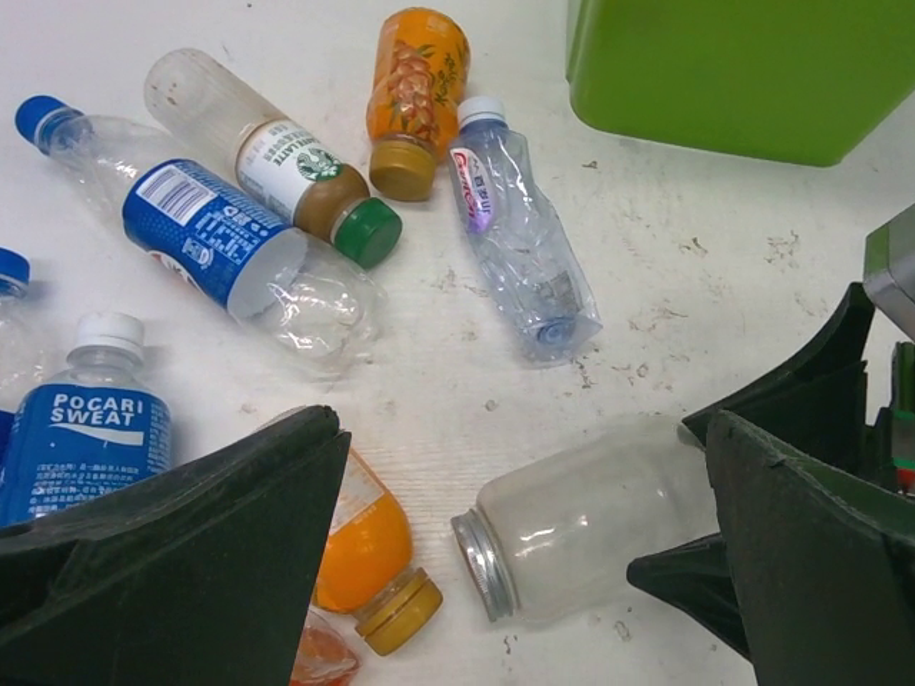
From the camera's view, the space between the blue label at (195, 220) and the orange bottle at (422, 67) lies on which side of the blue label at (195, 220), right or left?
Right.
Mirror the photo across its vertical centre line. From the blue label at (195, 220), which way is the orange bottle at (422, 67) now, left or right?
Left.
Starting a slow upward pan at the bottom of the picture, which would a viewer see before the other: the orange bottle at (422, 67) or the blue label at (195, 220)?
The blue label.
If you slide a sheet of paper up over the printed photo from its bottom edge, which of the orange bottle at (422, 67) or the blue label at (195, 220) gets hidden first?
The blue label.
